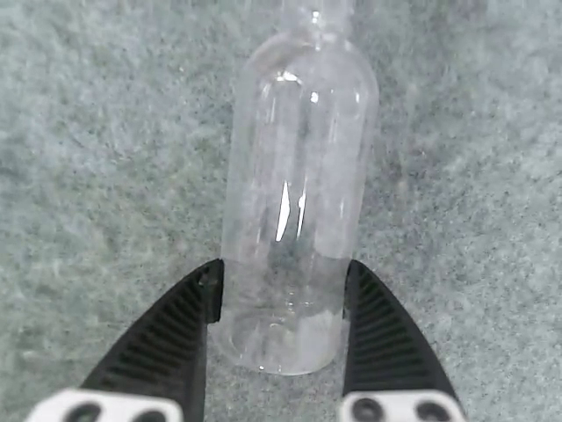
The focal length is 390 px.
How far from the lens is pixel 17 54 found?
5.05 inches

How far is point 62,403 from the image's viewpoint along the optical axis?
0.076 m

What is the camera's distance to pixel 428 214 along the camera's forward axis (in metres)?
0.161

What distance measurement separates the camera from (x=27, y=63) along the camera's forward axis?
0.129m

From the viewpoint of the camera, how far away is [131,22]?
0.431 feet

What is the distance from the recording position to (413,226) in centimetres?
16.1

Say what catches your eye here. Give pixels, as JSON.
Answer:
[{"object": "clear bottle", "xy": [294, 192]}]
